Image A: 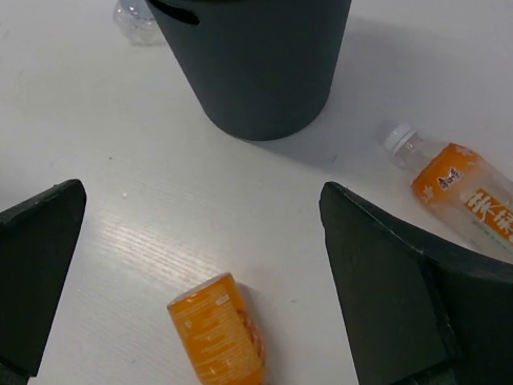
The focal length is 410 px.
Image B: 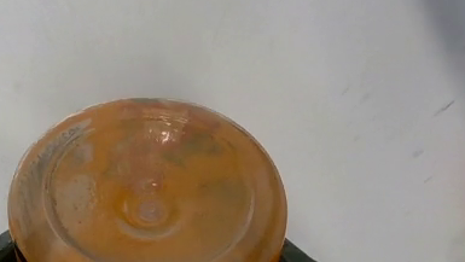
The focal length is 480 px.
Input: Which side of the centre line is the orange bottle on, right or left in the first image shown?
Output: right
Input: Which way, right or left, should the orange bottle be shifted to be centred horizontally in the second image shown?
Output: right
